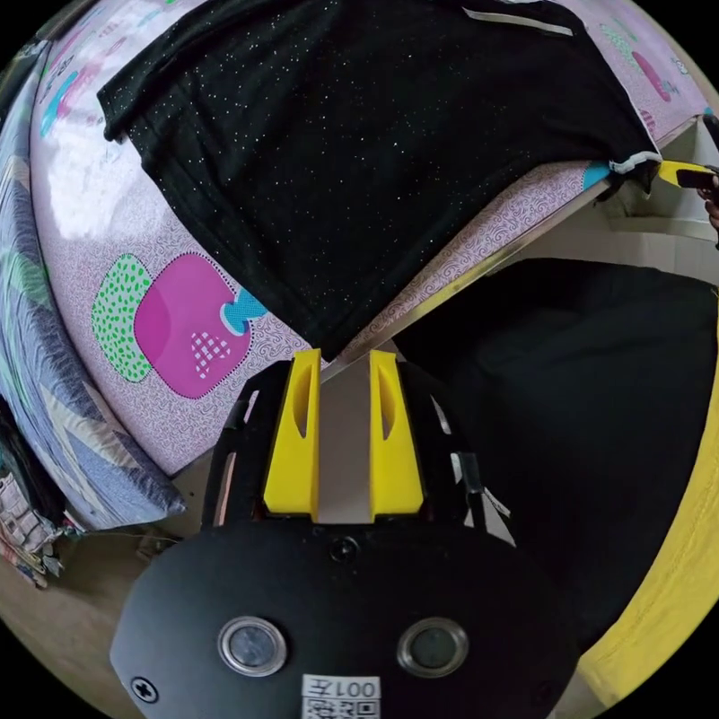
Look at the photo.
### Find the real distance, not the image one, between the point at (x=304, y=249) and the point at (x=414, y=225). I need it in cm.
9.2cm

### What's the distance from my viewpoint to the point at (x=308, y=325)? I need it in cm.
21.5cm

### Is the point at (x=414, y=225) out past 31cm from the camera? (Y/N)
N

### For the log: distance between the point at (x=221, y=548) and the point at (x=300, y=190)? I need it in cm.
22.4cm

